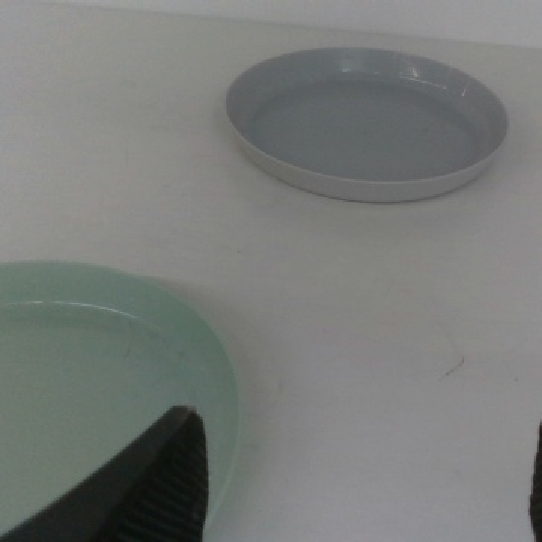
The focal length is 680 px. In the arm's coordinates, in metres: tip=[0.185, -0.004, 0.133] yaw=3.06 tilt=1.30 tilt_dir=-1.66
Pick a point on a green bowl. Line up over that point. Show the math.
Green bowl: at (23, 392)
Going straight down, the gripper lands: below the image
Offset right in the image ≈ -0.130 m
Offset up in the image ≈ 0.118 m
Image right, in the arm's axes = (cos(yaw), sin(yaw)) = (cos(3.06), sin(3.06)) = (-0.997, 0.082)
Image up, in the arm's axes = (-sin(yaw), cos(yaw)) = (-0.082, -0.997)
Move = offset right × image right + offset up × image up = -0.130 × (-0.997, 0.082) + 0.118 × (-0.082, -0.997) = (0.120, -0.128) m
New position = tip + move = (0.185, -0.004) + (0.120, -0.128) = (0.305, -0.132) m
Distance to move = √(0.120² + (-0.128)²) = 0.175 m
Lined up before the move (within 0.02 m)? 0.175 ≥ 0.02, so no
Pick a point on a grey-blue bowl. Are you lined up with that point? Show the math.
Grey-blue bowl: at (371, 122)
Going straight down, the gripper lands: below the image
Offset right in the image ≈ 0.021 m
Offset up in the image ≈ 0.375 m
Image right, in the arm's axes = (cos(yaw), sin(yaw)) = (cos(3.06), sin(3.06)) = (-0.997, 0.082)
Image up, in the arm's axes = (-sin(yaw), cos(yaw)) = (-0.082, -0.997)
Move = offset right × image right + offset up × image up = 0.021 × (-0.997, 0.082) + 0.375 × (-0.082, -0.997) = (-0.052, -0.372) m
New position = tip + move = (0.185, -0.004) + (-0.052, -0.372) = (0.133, -0.376) m
Distance to move = √((-0.052)² + (-0.372)²) = 0.376 m
Lined up (within 0.02 m)? 0.376 ≥ 0.02, so no
